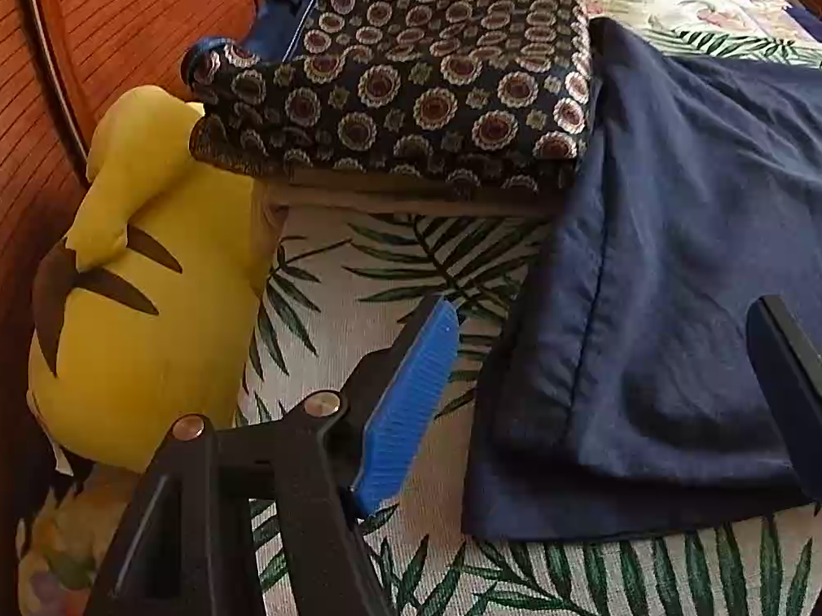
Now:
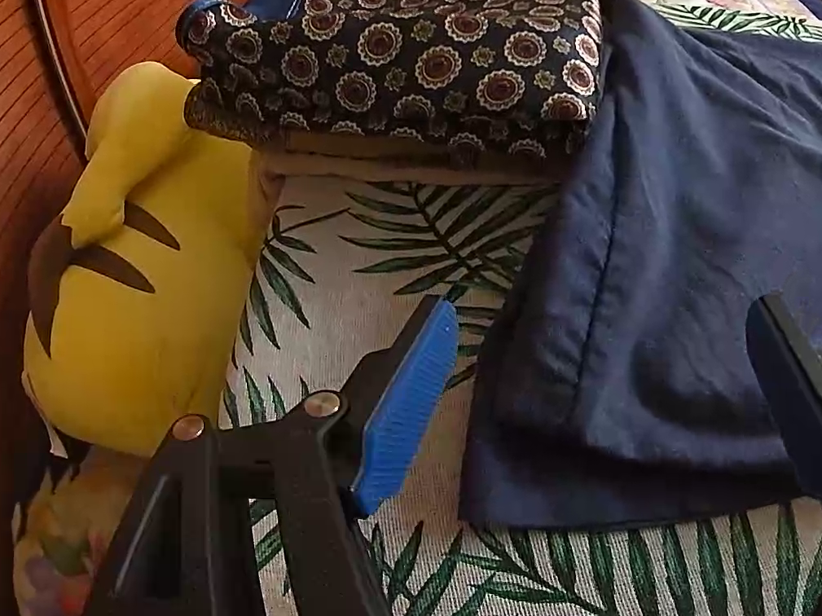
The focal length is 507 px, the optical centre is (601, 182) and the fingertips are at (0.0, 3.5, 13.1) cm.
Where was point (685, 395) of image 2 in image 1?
[673, 418]
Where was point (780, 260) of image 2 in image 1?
[764, 286]
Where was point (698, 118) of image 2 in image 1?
[685, 147]
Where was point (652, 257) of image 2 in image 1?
[641, 285]
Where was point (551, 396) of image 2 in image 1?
[545, 420]
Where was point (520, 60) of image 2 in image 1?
[512, 101]
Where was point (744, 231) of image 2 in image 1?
[730, 258]
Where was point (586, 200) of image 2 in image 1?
[578, 234]
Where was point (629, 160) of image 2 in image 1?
[617, 192]
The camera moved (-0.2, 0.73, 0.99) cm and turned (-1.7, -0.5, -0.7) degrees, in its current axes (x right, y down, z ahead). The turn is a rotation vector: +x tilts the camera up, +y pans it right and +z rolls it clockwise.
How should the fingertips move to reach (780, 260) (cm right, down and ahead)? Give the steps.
Same point in image 1: (764, 286)
Lens distortion: small
With the camera's turn undone = (764, 286) rotated by (1.7, 0.5, 0.7) degrees = (767, 273)
Shift in x = 767 - 780 = -13 px
Pixels from centre = 767 - 601 = 166 px
Depth = (focal length * move right - pixels from centre * move ahead) / shift = (507 * (-0.2) - 166 * 0.99) / (-13) = (-101.4 - 164.34) / (-13) = -265.74 / (-13) = 20.4 cm
Right of the camera ~ 7.6 cm
Down from the camera ~ 3.3 cm
Offset = (right, down, depth) - fingertips = (7.6, 3.3, 20.4) - (0.0, 3.5, 13.1) = (7.6, -0.2, 7.3) cm
Between the fingers? no
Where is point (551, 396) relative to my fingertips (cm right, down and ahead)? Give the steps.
Same point in image 1: (545, 420)
Lens distortion: too large to triangulate
Depth by eye ~ 13.5 cm
Right of the camera ~ -1.4 cm
Down from the camera ~ 6.1 cm
Offset = (right, down, depth) - fingertips = (-1.4, 6.1, 13.5) - (0.0, 3.5, 13.1) = (-1.4, 2.6, 0.4) cm
Between the fingers? no
